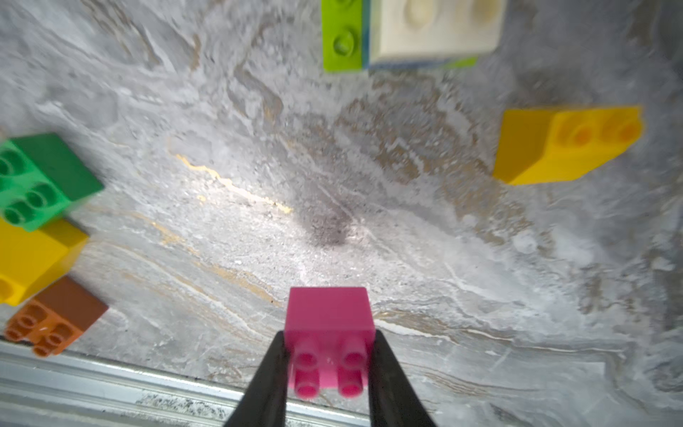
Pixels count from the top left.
What is the lateral distance, with direction, from the gripper tips to the small yellow plastic lego brick at pixel (556, 144)? Give it in m. Format: JSON Use signs: + is left.
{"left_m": -0.087}
gripper to the pink brick at pixel (328, 323) move?? left right up down fwd back
Give it in m. Format: JSON Count left and up and forward as positive.
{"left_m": 0.001, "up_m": 0.017, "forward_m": -0.005}
how far forward must the claw go to be level with the small yellow plastic lego brick at pixel (556, 144)
Give it in m. Format: JSON
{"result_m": 0.032}
